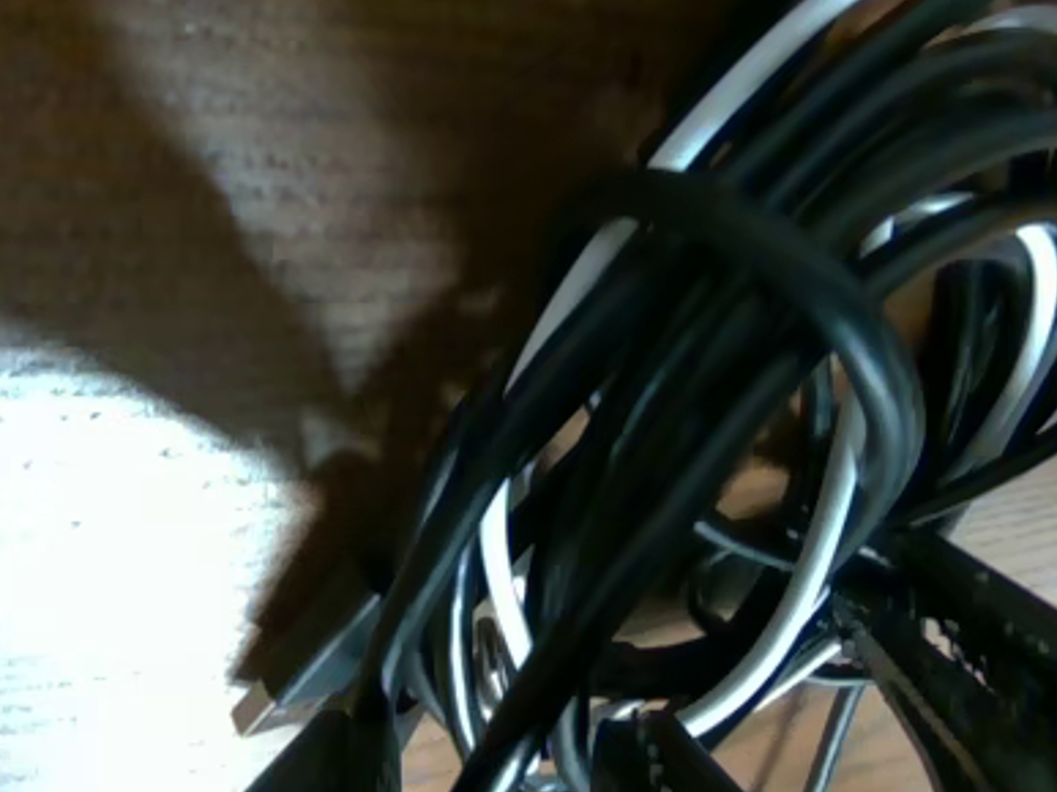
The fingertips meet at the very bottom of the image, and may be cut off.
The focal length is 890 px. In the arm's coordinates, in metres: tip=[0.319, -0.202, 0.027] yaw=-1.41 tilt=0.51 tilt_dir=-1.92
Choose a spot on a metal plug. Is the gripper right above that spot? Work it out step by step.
Metal plug: pixel (301, 670)
Where the gripper would land: (478, 739)
Offset right in the picture: about -0.013 m
Offset up in the picture: about -0.019 m, after correcting for the viewing angle (in raw pixels, the point is above the landing spot)
Picture right, in the arm's axes = (cos(yaw), sin(yaw)) = (cos(-1.41), sin(-1.41)) = (0.160, -0.987)
Picture up, in the arm's axes = (-sin(yaw), cos(yaw)) = (0.987, 0.160)
Move = offset right * picture right + offset up * picture up = -0.013 * (0.160, -0.987) + (-0.019) * (0.987, 0.160) = (-0.021, 0.010) m
New position = tip + move = (0.319, -0.202) + (-0.021, 0.010) = (0.298, -0.192) m
Distance to move = sqrt((-0.021)^2 + 0.010^2) = 0.023 m
Lined up (within 0.02 m)? 0.023 >= 0.02, so no
